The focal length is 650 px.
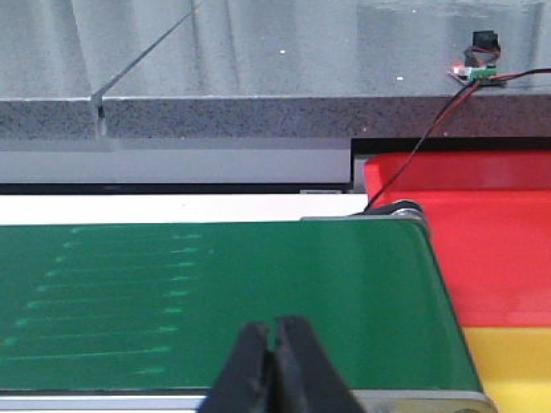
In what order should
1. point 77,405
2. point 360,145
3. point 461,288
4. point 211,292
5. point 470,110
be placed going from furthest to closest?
point 360,145
point 470,110
point 461,288
point 211,292
point 77,405

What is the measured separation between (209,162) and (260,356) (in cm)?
51.5

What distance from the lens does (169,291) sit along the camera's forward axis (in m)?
0.347

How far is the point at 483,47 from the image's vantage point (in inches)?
26.21

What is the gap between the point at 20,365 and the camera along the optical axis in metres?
0.299

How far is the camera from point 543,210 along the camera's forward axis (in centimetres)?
55.2

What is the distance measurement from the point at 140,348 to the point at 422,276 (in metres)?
0.151

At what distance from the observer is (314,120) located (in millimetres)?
563

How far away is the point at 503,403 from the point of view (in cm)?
35.8

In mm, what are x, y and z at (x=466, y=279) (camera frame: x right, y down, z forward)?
(134, 51, 463)

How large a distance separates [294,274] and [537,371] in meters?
0.147

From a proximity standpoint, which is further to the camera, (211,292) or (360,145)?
(360,145)

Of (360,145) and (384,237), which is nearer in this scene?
(384,237)

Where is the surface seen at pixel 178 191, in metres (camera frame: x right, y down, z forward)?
(-0.092, -0.014, 0.622)

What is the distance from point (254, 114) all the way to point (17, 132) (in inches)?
8.38

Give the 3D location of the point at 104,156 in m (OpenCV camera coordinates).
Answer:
(-0.159, -0.047, 0.606)

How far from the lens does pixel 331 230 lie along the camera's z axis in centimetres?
39.7

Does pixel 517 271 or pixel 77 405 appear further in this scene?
pixel 517 271

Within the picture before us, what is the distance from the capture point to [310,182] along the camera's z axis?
61.2 cm

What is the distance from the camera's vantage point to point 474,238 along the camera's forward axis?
516 mm

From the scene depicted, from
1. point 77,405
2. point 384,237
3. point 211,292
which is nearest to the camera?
point 77,405

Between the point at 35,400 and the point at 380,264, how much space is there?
186 mm

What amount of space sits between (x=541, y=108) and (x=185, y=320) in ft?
1.214
